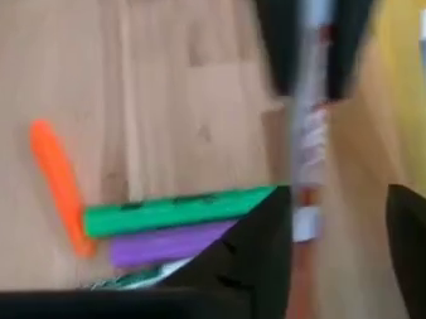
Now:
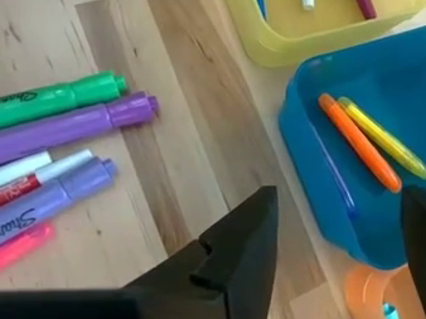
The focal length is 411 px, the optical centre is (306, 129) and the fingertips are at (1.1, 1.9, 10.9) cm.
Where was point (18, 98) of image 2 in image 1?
[202, 200]
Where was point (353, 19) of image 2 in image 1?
out of view
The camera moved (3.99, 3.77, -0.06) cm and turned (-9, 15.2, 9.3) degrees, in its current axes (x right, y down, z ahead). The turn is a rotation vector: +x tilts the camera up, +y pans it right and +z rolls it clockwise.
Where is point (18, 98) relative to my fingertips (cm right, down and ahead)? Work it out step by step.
Same point in image 1: (202, 200)
Lens distortion: small
With the camera's turn undone = (202, 200) rotated by (9, -15.2, -9.3) degrees = (87, 165)
Disparity in x = 87 - 18 = 69 px
Pixels from centre = 87 - 306 = -219 px
Depth = (focal length * move right - pixels from centre * move ahead) / disparity = (411 * 3.99 - (-219) * (-0.06)) / 69 = (1639.89 - 13.14) / 69 = 1626.75 / 69 = 23.6 cm
Right of the camera ≈ -16.8 cm
Down from the camera ≈ -1.8 cm
Offset = (right, down, depth) - fingertips = (-16.8, -1.8, 23.6) - (1.1, 1.9, 10.9) = (-17.9, -3.7, 12.7) cm
Between the fingers? no
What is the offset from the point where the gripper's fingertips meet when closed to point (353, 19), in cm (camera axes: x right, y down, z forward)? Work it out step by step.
Same point in image 1: out of view, so can't triangulate
Estimated depth ≈ 32.8 cm
Right of the camera = (x - centre x) * depth / focal length = (353 - 306) * 32.8 / 411 = 3.8 cm
Down from the camera = (y - centre y) * depth / focal length = (19 - 129) * 32.8 / 411 = -8.8 cm
Offset = (right, down, depth) - fingertips = (3.8, -8.8, 32.8) - (1.1, 1.9, 10.9) = (2.7, -10.7, 21.9) cm
Between the fingers? no
